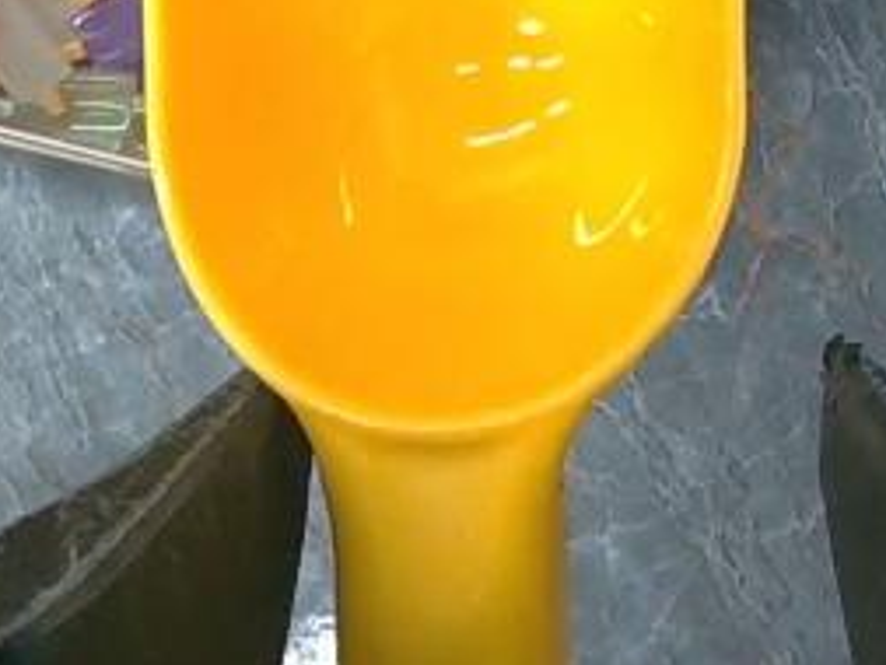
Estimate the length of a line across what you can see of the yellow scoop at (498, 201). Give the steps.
True size ≈ 5.5 cm
Opposite edges: (163, 204), (727, 199)
Size in pixels = √((727 - 163)² + (204 - 199)²) = 564 px
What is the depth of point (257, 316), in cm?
13.4
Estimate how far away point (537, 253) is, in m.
0.15
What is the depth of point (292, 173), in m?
0.14
